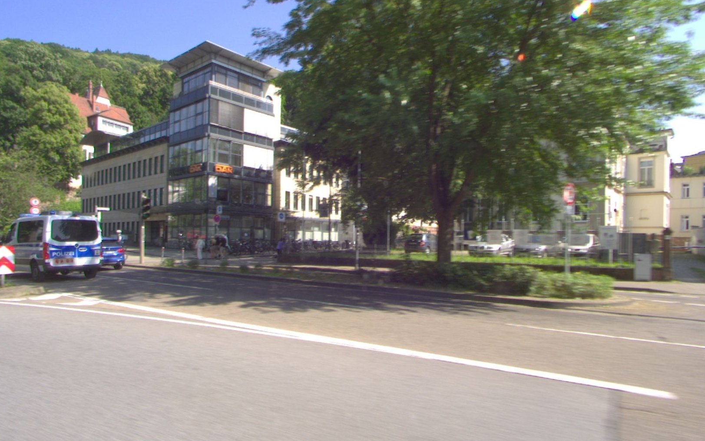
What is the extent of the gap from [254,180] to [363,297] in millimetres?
31944

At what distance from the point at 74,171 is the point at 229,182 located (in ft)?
169

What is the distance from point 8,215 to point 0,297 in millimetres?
34373

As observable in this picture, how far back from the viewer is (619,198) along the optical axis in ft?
135

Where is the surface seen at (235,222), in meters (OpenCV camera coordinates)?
(-12.34, 0.20, 44.80)

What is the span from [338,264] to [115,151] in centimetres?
4068

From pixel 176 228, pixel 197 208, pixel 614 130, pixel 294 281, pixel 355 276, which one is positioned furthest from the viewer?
pixel 176 228

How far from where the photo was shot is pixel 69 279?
15578mm

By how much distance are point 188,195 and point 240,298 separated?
32.2 m

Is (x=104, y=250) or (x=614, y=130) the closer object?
(x=614, y=130)

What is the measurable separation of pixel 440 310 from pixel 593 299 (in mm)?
4549

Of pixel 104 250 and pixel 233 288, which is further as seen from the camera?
pixel 104 250

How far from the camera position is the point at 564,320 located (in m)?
8.83

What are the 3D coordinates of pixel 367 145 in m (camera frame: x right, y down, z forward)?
(0.53, -2.49, 14.92)

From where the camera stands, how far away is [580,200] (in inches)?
523

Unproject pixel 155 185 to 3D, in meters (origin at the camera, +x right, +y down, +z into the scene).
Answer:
(-21.35, -3.59, 46.22)

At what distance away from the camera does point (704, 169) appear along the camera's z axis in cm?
5746

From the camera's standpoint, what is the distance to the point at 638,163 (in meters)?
43.7

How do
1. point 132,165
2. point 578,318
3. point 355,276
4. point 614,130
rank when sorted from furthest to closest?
point 132,165 > point 355,276 > point 614,130 > point 578,318

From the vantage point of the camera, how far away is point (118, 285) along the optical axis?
45.3ft

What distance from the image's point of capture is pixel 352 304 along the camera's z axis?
10388 mm

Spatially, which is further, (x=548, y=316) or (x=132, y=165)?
(x=132, y=165)

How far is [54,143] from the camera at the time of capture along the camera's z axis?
235 ft
